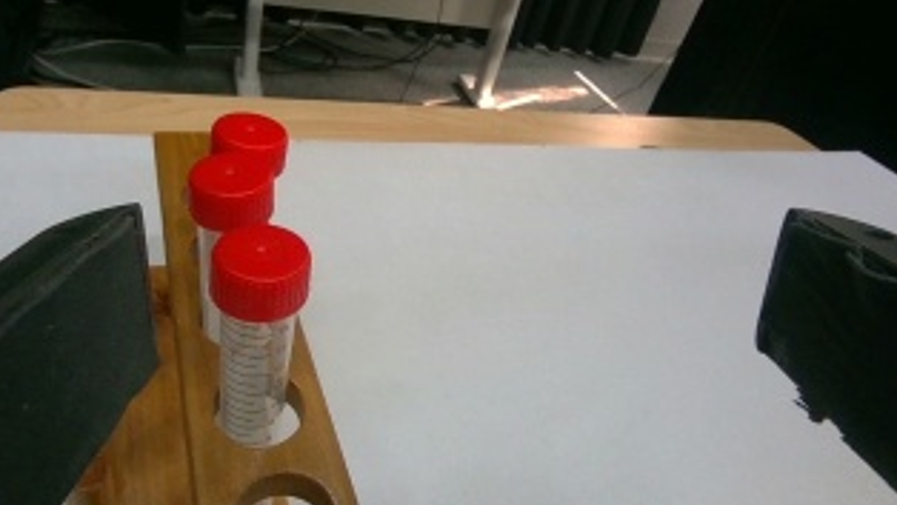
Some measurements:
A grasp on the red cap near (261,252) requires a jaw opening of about 2.0 cm.
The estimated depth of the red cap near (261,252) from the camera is 13.0 cm.
